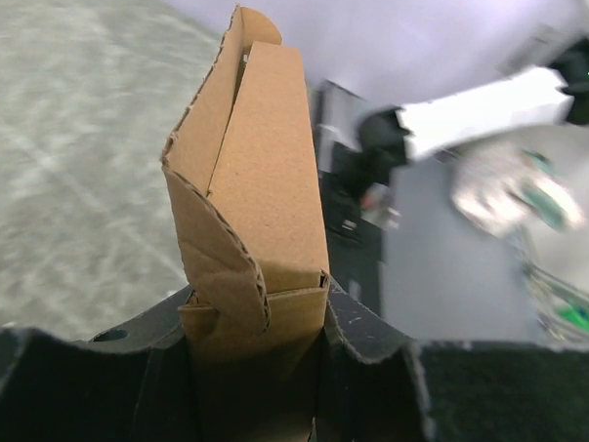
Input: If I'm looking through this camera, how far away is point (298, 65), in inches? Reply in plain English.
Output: Point (298, 65) lies at roughly 7.6 in from the camera.
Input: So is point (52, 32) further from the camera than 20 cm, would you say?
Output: yep
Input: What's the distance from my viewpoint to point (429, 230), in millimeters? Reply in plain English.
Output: Measured from the camera, point (429, 230) is 706 mm away.
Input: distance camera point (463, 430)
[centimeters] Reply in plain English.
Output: The estimated depth of point (463, 430) from the camera is 3.1 cm.
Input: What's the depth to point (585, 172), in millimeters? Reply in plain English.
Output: The distance from the camera to point (585, 172) is 1046 mm.
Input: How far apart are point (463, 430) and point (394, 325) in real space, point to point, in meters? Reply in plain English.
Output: Going straight from point (463, 430) to point (394, 325) covers 0.539 m.
